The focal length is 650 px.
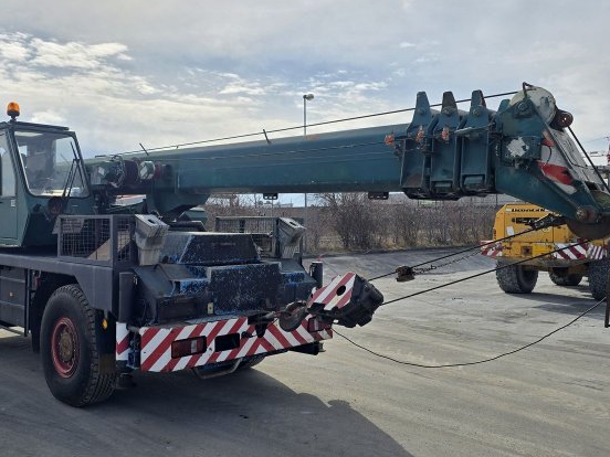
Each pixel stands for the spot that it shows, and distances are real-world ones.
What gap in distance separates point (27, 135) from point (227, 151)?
2.60 meters

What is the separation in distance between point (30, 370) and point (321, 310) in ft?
12.2

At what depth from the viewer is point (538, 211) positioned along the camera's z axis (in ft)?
46.9

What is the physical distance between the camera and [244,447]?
501 cm

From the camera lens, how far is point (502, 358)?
8.36 metres

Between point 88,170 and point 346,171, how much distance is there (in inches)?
140

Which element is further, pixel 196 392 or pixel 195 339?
pixel 196 392

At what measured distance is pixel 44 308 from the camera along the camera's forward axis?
657 cm

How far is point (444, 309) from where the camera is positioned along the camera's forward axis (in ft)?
41.7

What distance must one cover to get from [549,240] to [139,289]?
1052 centimetres

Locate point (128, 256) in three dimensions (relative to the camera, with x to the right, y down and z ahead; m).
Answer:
(-1.54, 0.25, 5.61)

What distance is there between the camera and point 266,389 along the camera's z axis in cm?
661

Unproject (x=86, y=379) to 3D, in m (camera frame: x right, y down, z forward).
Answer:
(-1.93, 1.33, 5.67)

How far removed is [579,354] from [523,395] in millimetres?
2518

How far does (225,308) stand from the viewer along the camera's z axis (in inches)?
232

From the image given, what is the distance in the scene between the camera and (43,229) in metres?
7.25

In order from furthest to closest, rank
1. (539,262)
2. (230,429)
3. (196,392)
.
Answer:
(539,262)
(196,392)
(230,429)

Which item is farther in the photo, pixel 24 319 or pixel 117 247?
pixel 24 319

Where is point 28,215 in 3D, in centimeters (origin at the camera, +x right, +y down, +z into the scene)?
(-307, -14, 704)

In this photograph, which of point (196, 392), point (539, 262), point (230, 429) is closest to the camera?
point (230, 429)

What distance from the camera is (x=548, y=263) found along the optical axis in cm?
1397

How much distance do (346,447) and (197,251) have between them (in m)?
2.16
